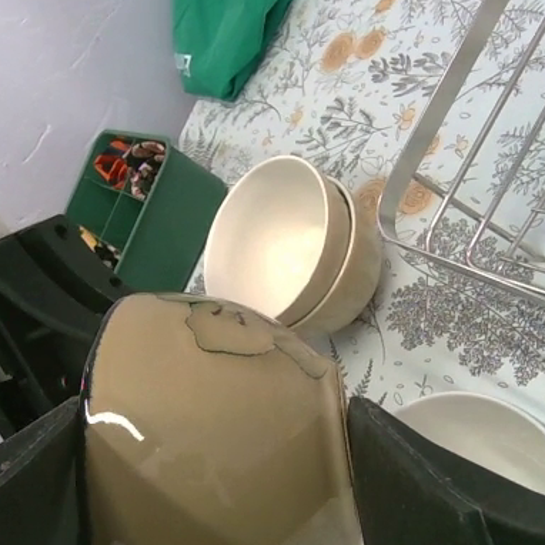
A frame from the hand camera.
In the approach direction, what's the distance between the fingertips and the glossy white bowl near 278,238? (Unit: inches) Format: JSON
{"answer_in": 9.9}
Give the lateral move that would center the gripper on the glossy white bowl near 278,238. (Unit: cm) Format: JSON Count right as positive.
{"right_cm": 3.9}
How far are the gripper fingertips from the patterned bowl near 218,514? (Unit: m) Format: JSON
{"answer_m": 0.034}
